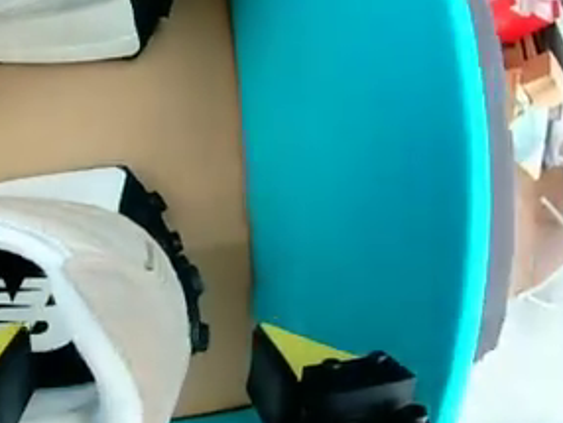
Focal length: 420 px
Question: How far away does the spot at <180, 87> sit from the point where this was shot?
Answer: The spot at <180, 87> sits about 18.5 cm away.

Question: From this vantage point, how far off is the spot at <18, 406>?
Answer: Its depth is about 8.4 cm.

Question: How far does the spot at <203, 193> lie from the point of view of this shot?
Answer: 19.5 cm from the camera.

